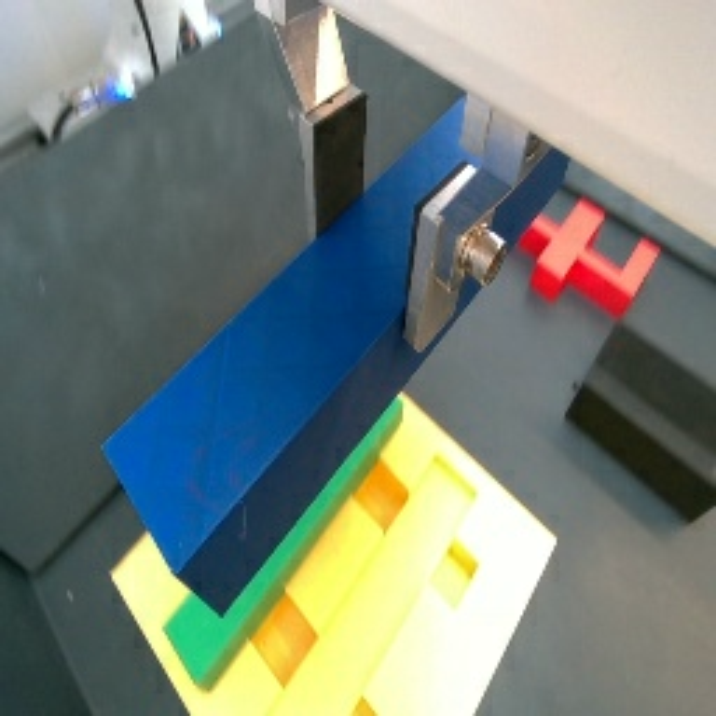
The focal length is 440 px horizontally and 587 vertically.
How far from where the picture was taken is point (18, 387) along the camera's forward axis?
0.347 m

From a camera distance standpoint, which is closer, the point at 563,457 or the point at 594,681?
the point at 594,681

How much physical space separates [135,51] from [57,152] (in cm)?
21.7

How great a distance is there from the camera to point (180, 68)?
40.5cm

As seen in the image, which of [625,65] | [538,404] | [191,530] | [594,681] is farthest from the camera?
[538,404]

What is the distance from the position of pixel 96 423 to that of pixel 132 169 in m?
0.172

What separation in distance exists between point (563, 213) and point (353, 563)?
42.5cm

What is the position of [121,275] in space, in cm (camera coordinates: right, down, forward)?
(-20.2, -5.7, 38.6)

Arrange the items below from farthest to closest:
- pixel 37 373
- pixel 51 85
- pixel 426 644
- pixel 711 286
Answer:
pixel 51 85 > pixel 711 286 > pixel 37 373 > pixel 426 644

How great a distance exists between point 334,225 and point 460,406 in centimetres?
29.5

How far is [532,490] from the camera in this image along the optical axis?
0.389 m

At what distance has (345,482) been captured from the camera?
1.024 feet

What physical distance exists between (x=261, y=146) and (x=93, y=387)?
0.781ft

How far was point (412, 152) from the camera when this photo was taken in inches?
7.17

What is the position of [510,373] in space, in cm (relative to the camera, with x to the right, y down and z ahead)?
(16.3, 0.9, 44.4)

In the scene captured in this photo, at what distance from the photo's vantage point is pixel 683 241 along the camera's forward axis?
1.642 feet

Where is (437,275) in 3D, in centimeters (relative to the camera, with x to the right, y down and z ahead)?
(2.6, -1.9, 12.9)

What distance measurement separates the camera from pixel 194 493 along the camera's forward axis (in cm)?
11.9

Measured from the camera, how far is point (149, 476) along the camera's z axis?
0.400 ft

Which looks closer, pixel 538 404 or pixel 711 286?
pixel 538 404

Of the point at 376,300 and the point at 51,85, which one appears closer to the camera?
the point at 376,300

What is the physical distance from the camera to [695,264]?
0.494 m

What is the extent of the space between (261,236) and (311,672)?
1.023ft
